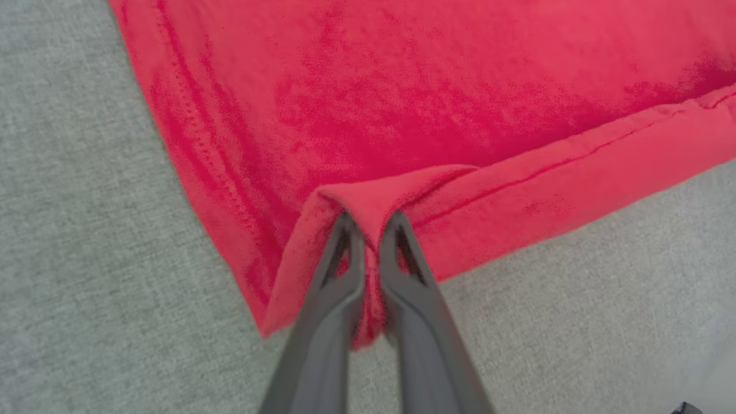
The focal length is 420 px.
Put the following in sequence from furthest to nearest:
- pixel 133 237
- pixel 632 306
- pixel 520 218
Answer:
pixel 632 306
pixel 520 218
pixel 133 237

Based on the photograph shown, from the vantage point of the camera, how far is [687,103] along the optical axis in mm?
203

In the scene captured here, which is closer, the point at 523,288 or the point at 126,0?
the point at 126,0

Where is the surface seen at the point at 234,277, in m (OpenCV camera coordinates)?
(-0.040, 0.021, 0.129)

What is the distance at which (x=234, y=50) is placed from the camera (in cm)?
13.6

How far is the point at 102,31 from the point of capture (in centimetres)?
12.2

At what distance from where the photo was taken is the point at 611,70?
0.201 meters

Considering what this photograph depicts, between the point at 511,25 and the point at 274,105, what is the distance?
11.5 centimetres

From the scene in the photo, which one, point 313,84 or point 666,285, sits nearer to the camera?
point 313,84

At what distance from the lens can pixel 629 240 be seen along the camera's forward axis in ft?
0.650

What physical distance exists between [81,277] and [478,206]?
0.121 m

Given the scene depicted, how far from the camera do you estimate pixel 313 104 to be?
14.4 centimetres

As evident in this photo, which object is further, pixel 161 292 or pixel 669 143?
pixel 669 143

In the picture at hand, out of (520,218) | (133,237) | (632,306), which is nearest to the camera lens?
(133,237)

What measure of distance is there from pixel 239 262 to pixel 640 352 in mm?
188

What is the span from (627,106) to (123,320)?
225 millimetres

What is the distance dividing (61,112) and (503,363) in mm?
173

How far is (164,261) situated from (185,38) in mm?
70

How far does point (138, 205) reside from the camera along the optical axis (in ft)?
0.397

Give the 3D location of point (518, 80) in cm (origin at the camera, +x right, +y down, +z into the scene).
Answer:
(6.5, -5.5, 18.0)

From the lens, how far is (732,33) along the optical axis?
241 mm

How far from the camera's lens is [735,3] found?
247mm

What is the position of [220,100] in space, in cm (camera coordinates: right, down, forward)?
(-4.7, -3.4, 13.3)
